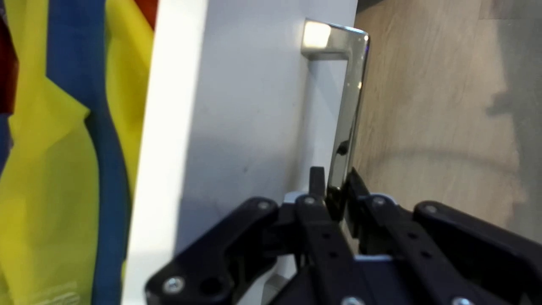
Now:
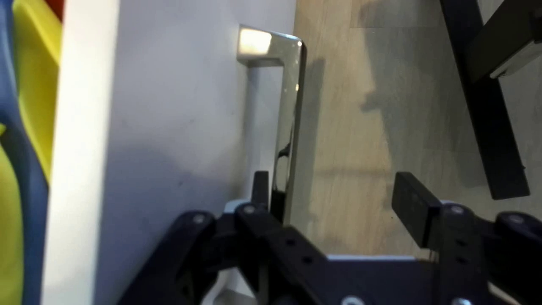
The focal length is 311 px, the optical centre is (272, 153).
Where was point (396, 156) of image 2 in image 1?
[529, 169]
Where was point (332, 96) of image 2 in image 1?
[450, 96]
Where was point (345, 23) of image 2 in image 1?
[472, 14]
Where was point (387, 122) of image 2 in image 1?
[520, 130]
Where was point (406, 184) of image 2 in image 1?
moved
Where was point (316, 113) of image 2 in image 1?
[428, 114]
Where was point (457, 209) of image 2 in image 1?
on the gripper
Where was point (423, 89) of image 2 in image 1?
out of view
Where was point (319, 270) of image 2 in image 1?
on the gripper
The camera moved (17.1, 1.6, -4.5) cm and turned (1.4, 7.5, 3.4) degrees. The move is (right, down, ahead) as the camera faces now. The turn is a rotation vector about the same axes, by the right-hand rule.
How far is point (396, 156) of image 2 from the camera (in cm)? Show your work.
In image 1: (529, 169)
Lens distortion: small
Without the rotation = (529, 169) rotated by (-1.4, -7.5, -3.4) degrees = (468, 162)
Disparity in x = 468 - 396 = 72 px
Pixels from centre = 468 - 272 = 196 px
Depth = (focal length · move right - pixels from centre · move ahead) / disparity = (311 · 17.1 - 196 · (-4.5)) / 72 = (5318.1 - (-882)) / 72 = 6200.1 / 72 = 86.1 cm
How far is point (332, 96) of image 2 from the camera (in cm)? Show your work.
In image 1: (450, 96)
Lens distortion: small
Without the rotation = (450, 96) rotated by (-1.4, -7.5, -3.4) degrees = (396, 98)
Disparity in x = 396 - 332 = 64 px
Pixels from centre = 396 - 272 = 124 px
Depth = (focal length · move right - pixels from centre · move ahead) / disparity = (311 · 17.1 - 124 · (-4.5)) / 64 = (5318.1 - (-558)) / 64 = 5876.1 / 64 = 91.8 cm
